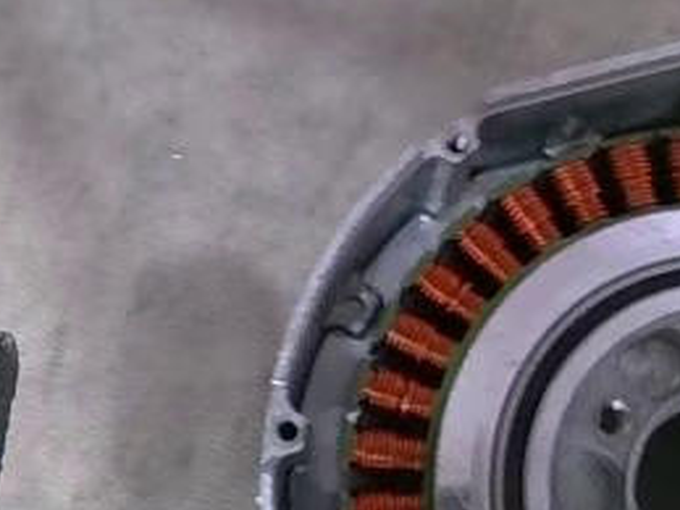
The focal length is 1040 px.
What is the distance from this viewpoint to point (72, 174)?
0.136m

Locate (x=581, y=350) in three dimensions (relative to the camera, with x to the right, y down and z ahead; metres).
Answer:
(0.025, 0.010, 0.111)

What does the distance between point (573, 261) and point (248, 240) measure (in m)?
0.043

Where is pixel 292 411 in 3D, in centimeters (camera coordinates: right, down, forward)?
(-0.5, 1.7, 11.2)

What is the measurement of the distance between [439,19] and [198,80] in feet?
0.111

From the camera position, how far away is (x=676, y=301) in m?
0.113

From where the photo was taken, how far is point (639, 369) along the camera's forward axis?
0.113 metres

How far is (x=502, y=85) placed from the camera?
0.457 ft

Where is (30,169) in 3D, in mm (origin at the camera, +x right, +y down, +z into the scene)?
(-41, -11, 136)

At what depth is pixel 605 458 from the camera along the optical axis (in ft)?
0.362

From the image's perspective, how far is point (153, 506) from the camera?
125mm

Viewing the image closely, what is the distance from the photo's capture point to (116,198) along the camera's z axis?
0.135 m

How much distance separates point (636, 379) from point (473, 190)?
28mm

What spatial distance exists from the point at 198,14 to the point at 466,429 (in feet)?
0.228

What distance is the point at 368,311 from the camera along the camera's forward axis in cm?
11.5

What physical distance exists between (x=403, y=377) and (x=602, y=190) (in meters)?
0.031

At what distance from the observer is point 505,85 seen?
139 millimetres
